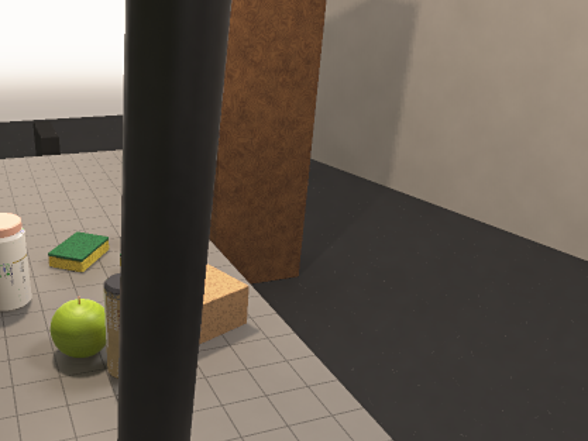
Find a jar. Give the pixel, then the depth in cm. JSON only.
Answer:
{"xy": [2, 261], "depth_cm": 84.7}

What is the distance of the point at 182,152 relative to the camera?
11.15 inches

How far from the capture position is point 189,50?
0.265 metres

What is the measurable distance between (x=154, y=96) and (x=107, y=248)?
88.9 cm

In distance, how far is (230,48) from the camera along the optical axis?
2187 millimetres

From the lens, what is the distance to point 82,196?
1362mm

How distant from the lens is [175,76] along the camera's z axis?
26.8 centimetres

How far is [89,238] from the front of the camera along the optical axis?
1.091 meters

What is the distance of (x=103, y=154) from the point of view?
1.677 metres

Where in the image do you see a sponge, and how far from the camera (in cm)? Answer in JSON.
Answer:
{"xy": [78, 251], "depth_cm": 103.8}

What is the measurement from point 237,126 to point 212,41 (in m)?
2.063

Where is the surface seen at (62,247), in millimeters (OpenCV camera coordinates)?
(-407, 45, 1048)

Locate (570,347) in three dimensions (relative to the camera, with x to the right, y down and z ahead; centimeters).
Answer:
(97.9, 46.0, 238.2)

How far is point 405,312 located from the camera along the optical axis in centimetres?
250.8
